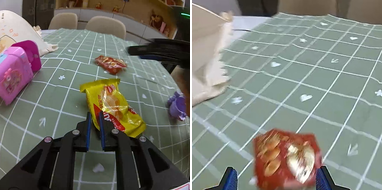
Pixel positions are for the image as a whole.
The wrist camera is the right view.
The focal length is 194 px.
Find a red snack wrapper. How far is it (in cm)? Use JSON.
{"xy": [286, 160], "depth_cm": 18.4}
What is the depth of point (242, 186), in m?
0.202
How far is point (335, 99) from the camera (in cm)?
25.1
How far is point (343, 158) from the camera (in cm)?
19.4
